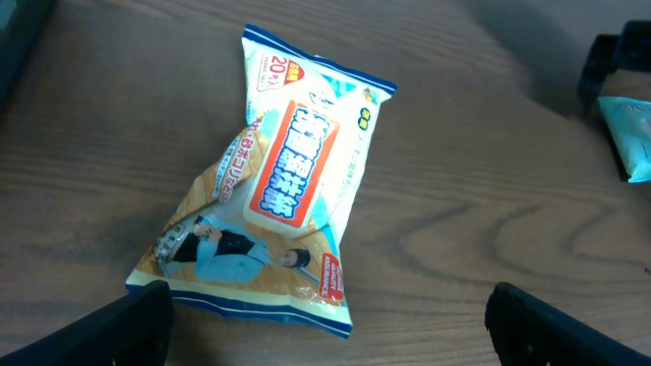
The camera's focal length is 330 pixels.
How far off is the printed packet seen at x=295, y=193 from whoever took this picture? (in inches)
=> Depth: 9.0 in.
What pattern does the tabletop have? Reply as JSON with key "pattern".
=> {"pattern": "wood grain"}
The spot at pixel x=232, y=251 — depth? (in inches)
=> Around 8.0 in.
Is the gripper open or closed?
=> Open
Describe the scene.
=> A crinkled plastic packet with colourful printing and Chinese characters lies on a dark wooden surface. Part of a teal item shows at the right edge beside a black object, and another dark object is in the top left corner. Two black gripper fingers reach in from the bottom corners.
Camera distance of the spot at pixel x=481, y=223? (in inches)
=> It's roughly 12.1 in from the lens.
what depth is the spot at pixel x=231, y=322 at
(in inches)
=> I'd estimate 8.4 in.
